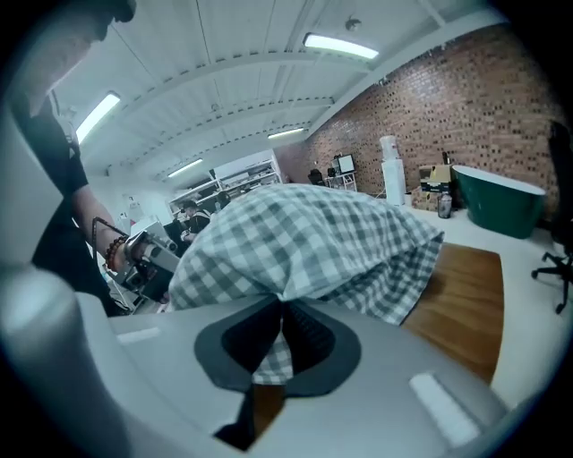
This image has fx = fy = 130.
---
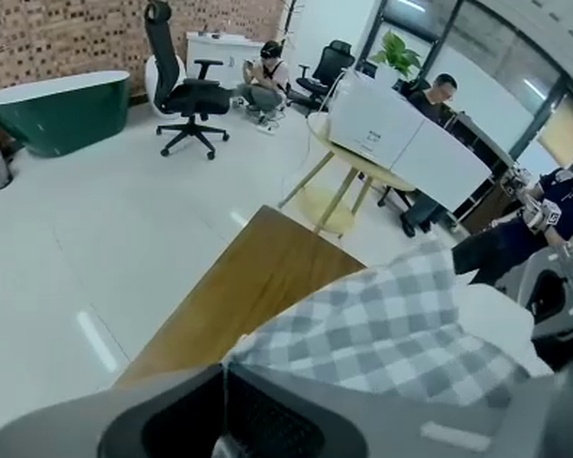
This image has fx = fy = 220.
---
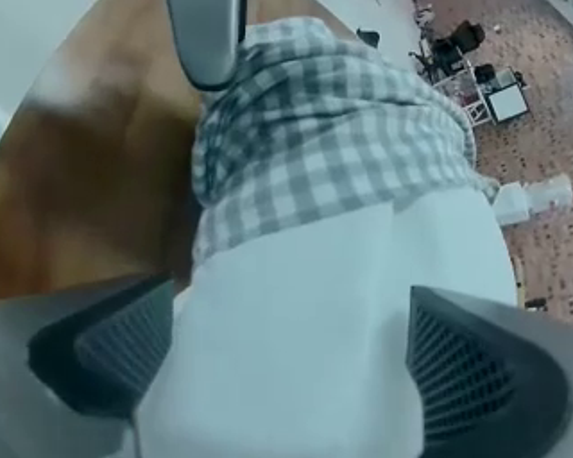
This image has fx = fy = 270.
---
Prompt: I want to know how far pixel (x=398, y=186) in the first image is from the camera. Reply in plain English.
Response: Pixel (x=398, y=186) in the first image has a depth from the camera of 187cm.

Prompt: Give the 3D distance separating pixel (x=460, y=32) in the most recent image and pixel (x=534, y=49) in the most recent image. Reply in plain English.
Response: The estimated distance from pixel (x=534, y=49) in the most recent image to pixel (x=460, y=32) in the most recent image is 112cm.

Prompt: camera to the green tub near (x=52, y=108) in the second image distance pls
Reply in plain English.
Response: Seen from the camera, the green tub near (x=52, y=108) in the second image lies at a depth of 91cm.

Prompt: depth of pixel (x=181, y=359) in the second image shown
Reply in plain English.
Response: The range from the camera to pixel (x=181, y=359) in the second image shown is 24cm.

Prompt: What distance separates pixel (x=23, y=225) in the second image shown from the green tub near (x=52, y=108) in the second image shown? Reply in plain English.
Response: The estimated distance from the green tub near (x=52, y=108) in the second image shown to pixel (x=23, y=225) in the second image shown is 88cm.

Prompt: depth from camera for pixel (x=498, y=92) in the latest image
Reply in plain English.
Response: Seen from the camera, pixel (x=498, y=92) in the latest image lies at a depth of 234cm.

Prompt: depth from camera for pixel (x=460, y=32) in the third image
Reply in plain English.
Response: Along the camera's viewing axis, pixel (x=460, y=32) in the third image is 255cm out.

